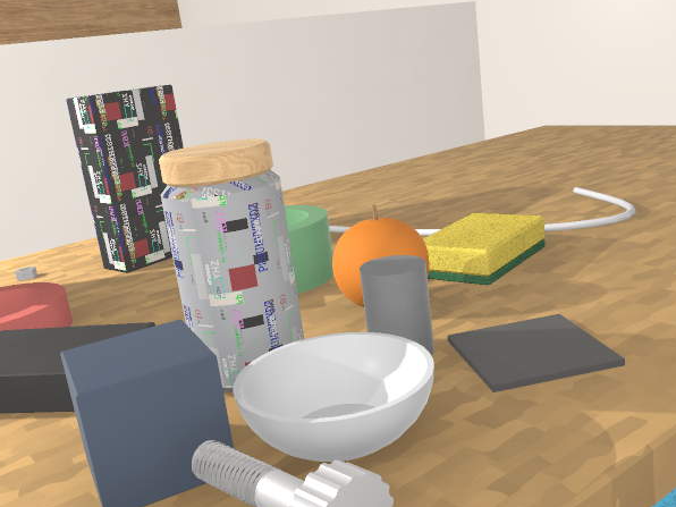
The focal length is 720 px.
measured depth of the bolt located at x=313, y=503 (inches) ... 8.7
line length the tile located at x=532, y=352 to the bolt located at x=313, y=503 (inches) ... 7.5
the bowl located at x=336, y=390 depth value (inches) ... 13.9
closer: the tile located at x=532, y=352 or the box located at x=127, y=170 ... tile
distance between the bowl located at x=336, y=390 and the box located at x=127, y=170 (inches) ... 14.6
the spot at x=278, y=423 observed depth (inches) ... 11.1
